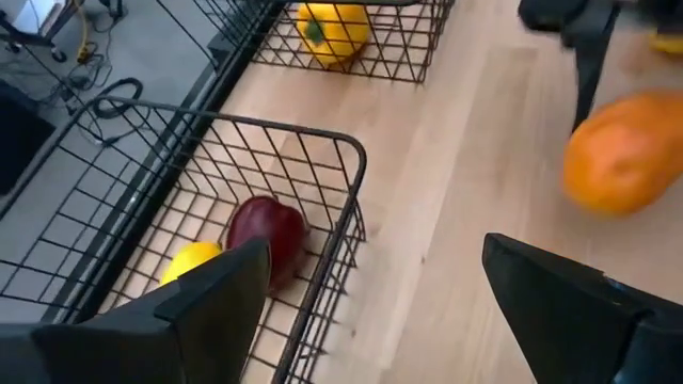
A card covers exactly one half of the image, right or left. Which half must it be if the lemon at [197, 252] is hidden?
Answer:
left
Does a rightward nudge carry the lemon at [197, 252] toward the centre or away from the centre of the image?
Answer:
toward the centre
